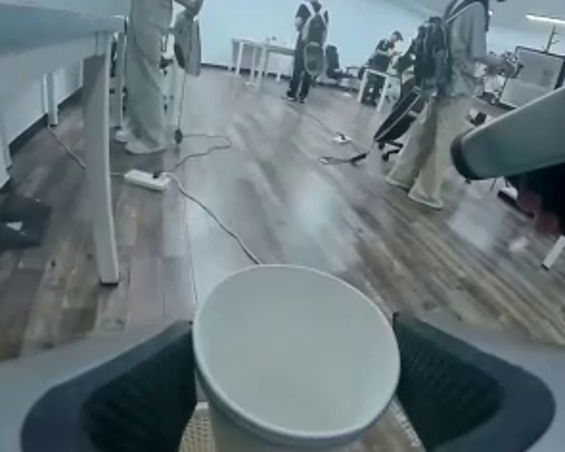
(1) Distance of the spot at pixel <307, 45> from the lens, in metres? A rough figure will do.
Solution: about 3.6 m
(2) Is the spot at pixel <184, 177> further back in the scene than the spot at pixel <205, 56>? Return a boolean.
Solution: false
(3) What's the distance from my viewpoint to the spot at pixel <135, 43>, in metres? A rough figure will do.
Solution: about 1.3 m
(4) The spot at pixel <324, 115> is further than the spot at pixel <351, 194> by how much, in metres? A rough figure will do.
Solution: about 1.8 m
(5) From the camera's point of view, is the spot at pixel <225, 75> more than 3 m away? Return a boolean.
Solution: true
